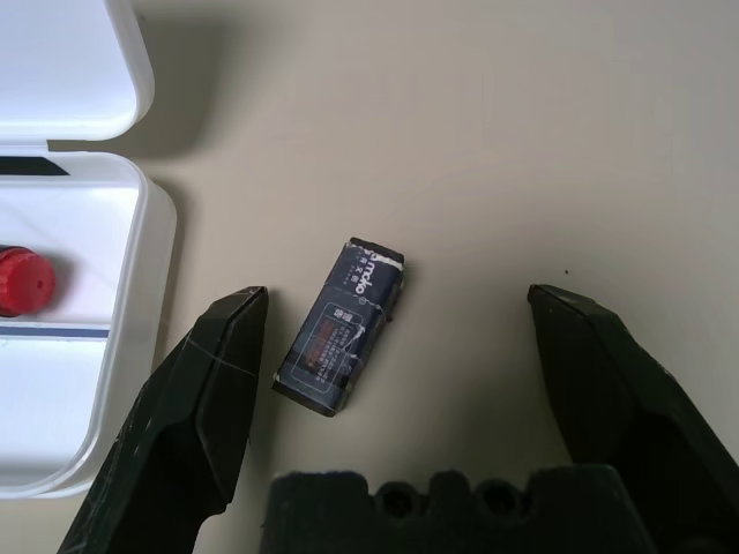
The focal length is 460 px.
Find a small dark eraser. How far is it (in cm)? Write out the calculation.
Location: (343, 327)
Endpoints: (302, 404), (386, 247)
Span in pixels = sqrt((386 - 302)**2 + (404 - 247)**2) = 178 px
Actual span ~ 4.2 cm
Depth = focal length * actual span / span in pixels = 460 * 4.2 / 178 = 10.9 cm
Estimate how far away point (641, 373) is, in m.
0.081
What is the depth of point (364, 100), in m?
0.144
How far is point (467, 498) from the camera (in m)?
0.061
